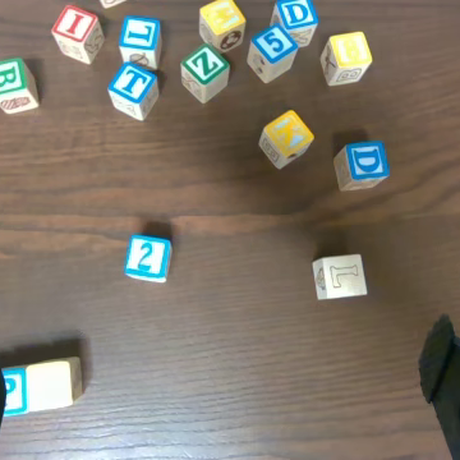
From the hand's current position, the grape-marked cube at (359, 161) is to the right.
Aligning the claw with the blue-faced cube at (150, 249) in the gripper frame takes 41 millimeters left and 70 millimeters down.
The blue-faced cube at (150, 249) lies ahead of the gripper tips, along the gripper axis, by 200 millimeters.
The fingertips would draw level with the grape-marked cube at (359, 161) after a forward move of 243 millimeters.
